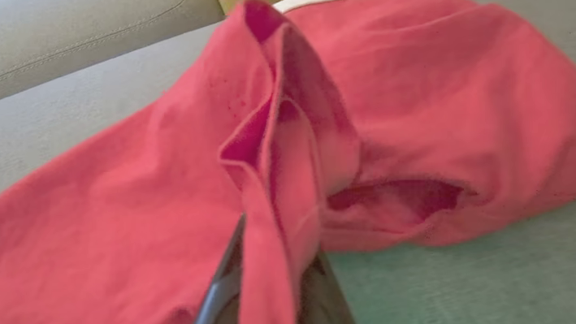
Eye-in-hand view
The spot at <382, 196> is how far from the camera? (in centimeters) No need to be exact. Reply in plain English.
From the lens, the spot at <382, 196> is about 16 centimeters away.
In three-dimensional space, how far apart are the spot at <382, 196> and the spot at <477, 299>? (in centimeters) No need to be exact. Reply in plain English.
Measured point to point, the spot at <382, 196> and the spot at <477, 299> are 5 centimeters apart.
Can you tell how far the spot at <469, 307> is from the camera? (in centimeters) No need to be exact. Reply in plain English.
Seen from the camera, the spot at <469, 307> lies at a depth of 14 centimeters.
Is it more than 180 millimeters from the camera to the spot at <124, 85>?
yes
